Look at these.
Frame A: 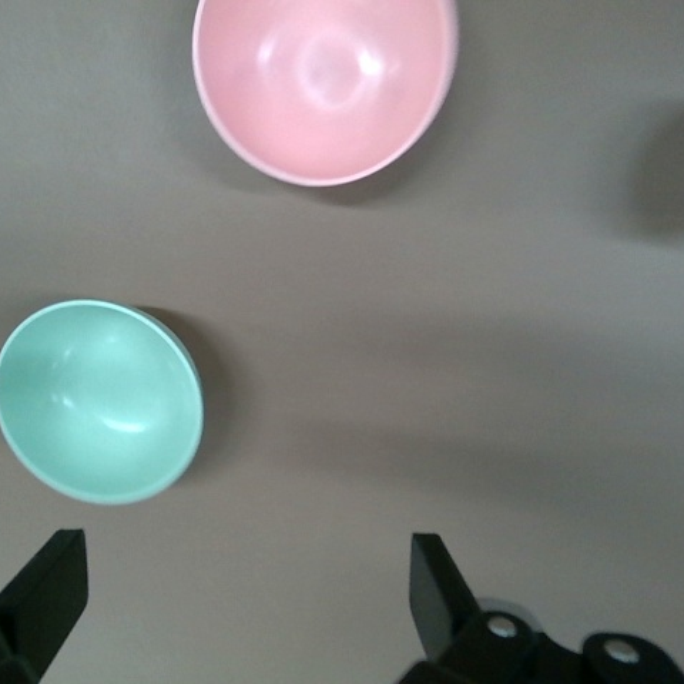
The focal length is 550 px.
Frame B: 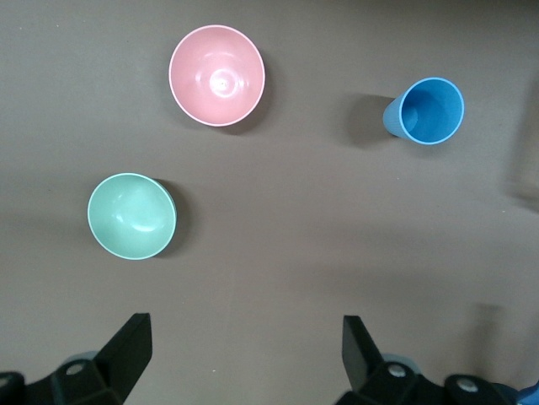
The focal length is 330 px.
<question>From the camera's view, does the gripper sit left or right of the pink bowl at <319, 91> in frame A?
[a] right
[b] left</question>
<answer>b</answer>
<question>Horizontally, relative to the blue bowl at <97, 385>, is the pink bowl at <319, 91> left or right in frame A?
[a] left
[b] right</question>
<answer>b</answer>
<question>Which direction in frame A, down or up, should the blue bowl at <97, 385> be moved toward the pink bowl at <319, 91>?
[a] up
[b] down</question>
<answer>a</answer>
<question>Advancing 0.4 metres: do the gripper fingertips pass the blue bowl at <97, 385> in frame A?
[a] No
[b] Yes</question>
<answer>b</answer>
